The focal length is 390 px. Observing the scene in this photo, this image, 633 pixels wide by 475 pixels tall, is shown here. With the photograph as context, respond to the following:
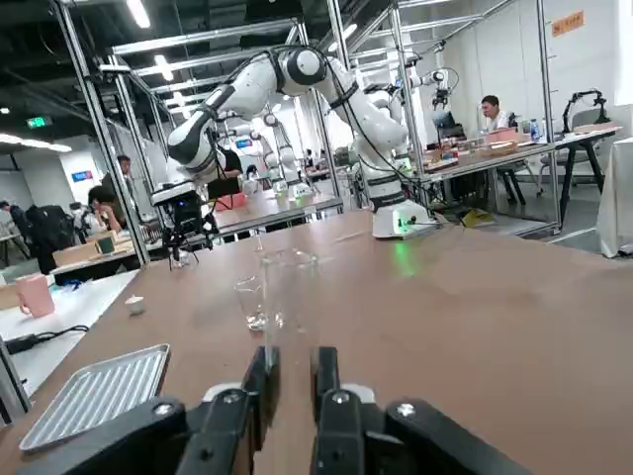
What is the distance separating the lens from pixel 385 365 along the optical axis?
59.6 cm

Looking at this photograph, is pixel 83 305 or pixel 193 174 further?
pixel 83 305

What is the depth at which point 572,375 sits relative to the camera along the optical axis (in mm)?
483

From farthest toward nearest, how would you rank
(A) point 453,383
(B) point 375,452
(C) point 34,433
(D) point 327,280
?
(D) point 327,280, (C) point 34,433, (A) point 453,383, (B) point 375,452

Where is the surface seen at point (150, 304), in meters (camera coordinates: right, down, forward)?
(-0.522, 0.191, 1.192)

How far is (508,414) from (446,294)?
360mm

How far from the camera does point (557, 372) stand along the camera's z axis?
1.619 ft

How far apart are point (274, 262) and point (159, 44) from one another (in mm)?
2586

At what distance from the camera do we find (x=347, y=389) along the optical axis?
0.376 ft

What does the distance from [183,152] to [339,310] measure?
0.51 meters

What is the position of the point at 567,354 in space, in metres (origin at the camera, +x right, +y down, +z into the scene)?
(0.342, 0.154, 0.523)

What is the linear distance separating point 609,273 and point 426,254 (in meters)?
0.43

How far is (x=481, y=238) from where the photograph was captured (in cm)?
109.6

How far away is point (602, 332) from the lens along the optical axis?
55.4cm

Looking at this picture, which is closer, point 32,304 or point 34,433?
point 34,433

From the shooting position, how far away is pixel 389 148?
1220 mm

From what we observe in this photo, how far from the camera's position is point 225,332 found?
860 mm

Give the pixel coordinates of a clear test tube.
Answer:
(288, 291)
